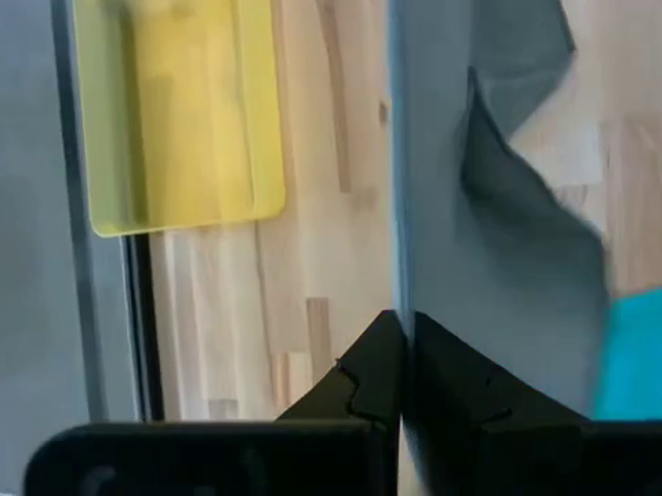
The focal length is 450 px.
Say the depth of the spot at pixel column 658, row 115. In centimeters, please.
31.6 cm.
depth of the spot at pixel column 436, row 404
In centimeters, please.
7.4 cm.
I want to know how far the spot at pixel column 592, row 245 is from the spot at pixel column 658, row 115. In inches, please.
4.2 in.
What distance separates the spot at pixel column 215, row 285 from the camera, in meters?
0.472 m.
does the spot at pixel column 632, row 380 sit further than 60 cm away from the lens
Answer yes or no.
No.
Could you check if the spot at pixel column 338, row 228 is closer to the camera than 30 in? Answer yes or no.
Yes.
